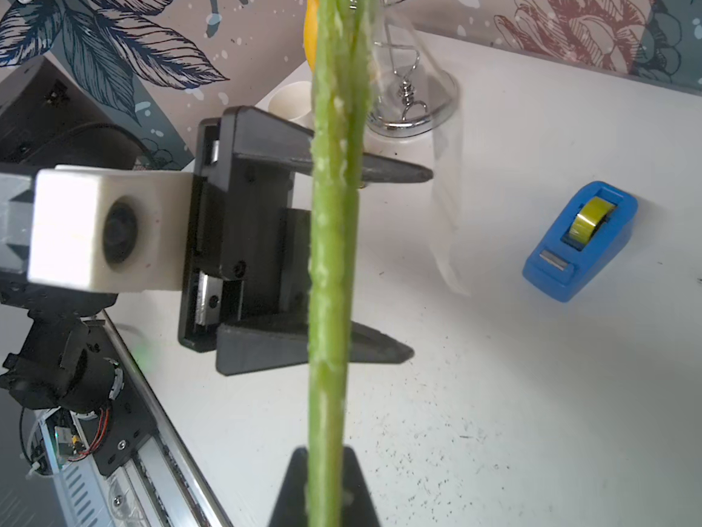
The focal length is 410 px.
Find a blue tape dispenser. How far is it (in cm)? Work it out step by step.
Location: (590, 230)
Edge pixels: (544, 292), (621, 191)
Apparent size = √((621 - 544)² + (292 - 191)²) = 127 px
Real size ≈ 12.4 cm
Depth = focal length × real size / apparent size = 410 × 12.4 / 127 = 40.0 cm
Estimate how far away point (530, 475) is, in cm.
35.0
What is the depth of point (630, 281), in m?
0.413
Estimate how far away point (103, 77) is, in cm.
66.0
